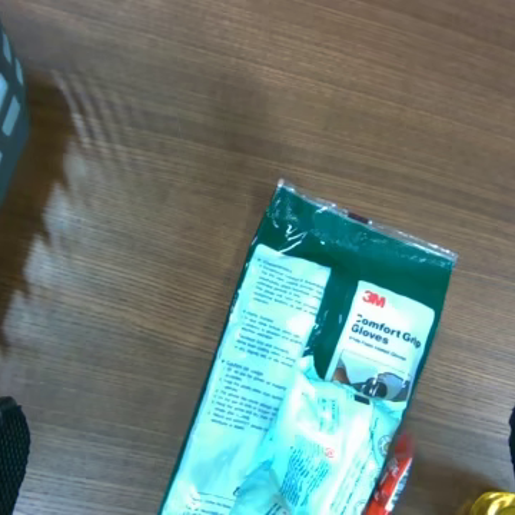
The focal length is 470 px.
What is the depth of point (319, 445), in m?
0.260
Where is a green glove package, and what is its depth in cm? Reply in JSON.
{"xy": [336, 305], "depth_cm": 30.0}
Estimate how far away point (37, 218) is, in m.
0.298
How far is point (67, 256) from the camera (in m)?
0.298
